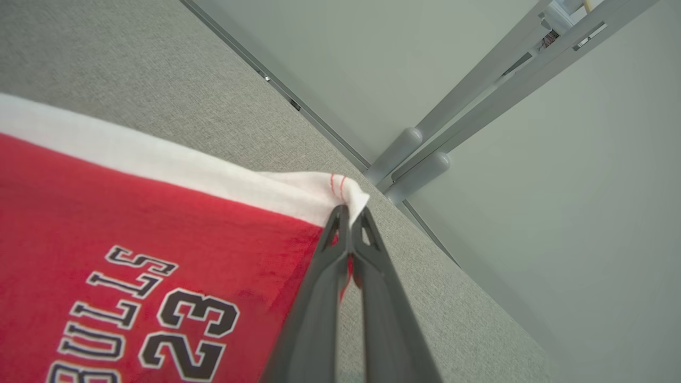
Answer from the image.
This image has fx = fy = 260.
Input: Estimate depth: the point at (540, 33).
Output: 0.304 m.
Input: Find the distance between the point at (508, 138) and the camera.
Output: 0.404 m.
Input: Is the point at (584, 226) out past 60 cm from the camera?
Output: No.
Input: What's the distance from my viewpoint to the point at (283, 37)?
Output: 0.514 m.
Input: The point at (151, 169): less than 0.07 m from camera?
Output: No.
